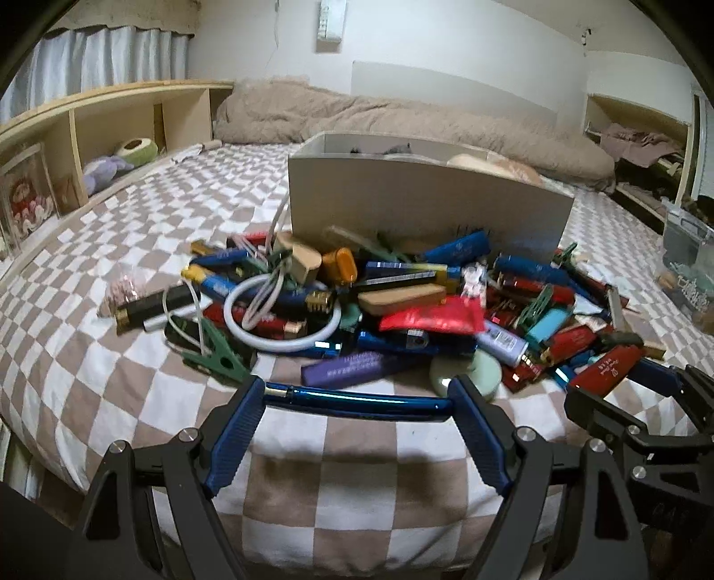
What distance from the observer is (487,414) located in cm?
7.8

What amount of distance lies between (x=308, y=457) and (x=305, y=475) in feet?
0.04

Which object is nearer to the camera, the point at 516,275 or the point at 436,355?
the point at 436,355

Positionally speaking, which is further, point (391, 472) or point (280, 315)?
point (280, 315)

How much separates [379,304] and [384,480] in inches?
4.21

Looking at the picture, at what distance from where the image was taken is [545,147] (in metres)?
0.83

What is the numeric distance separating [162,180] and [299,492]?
750mm

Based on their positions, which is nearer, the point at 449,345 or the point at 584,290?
the point at 449,345

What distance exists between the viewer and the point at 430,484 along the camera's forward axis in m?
0.12

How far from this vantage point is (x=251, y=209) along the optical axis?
15.23 inches

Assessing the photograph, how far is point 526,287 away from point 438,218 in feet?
0.34

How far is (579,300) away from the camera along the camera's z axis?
0.23 metres

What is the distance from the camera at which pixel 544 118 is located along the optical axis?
0.99 metres

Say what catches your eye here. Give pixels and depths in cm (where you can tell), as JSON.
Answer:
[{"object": "wooden shelf", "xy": [111, 116]}, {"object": "beige duvet", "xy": [401, 116], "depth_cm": 91.5}, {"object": "clear bin", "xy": [687, 241]}, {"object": "brown-and-white checked sheet", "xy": [348, 481], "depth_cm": 12.0}, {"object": "white open box", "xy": [428, 200], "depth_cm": 23.3}, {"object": "shiny blue tube", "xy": [357, 401], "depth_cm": 10.3}]

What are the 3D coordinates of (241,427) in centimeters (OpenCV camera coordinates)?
(-3.8, 4.1, 8.1)

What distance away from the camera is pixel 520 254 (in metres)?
0.26

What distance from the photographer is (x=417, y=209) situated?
9.42 inches

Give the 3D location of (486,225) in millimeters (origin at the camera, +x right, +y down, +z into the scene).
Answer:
(133, -81, 245)
